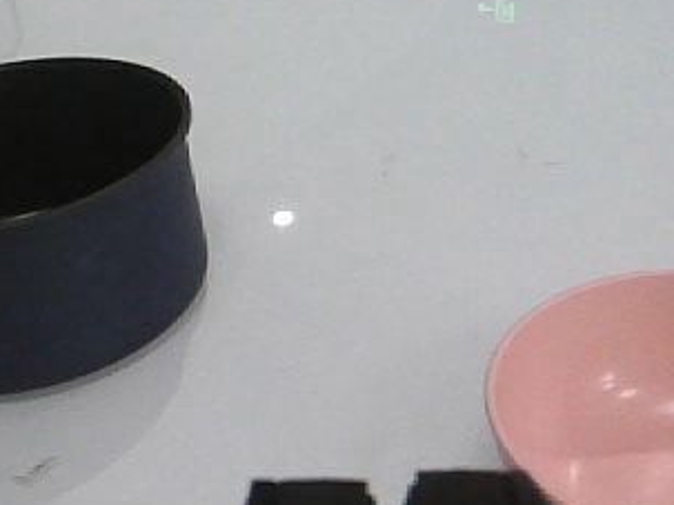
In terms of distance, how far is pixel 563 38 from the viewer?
0.754 meters

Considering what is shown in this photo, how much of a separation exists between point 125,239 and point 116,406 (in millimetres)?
68

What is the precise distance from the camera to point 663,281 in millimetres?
386

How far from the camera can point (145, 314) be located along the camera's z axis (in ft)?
1.551

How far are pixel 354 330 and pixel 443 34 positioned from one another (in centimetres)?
35.9

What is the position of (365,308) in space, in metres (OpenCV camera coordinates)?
(0.013, 0.025, 0.496)

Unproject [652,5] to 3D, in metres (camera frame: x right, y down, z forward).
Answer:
(0.230, -0.180, 0.796)

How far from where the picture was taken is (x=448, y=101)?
0.679 m

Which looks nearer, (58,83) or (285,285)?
(285,285)

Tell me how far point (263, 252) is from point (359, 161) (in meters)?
0.105

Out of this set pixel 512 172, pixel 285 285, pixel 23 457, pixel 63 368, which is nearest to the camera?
pixel 23 457

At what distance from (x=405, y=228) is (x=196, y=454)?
182 mm

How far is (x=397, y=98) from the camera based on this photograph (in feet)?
2.255

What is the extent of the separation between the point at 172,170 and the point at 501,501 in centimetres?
37.1

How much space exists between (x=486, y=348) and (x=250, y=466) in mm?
115

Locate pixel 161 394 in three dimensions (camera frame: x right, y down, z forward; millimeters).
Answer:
(-73, 59, 454)

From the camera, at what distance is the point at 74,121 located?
0.565m

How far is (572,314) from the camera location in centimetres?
38.2

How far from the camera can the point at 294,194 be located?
591mm

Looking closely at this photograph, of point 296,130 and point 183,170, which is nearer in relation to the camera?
point 183,170

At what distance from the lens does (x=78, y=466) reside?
1.383 feet

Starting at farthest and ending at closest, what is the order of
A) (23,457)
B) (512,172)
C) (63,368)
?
(512,172), (63,368), (23,457)
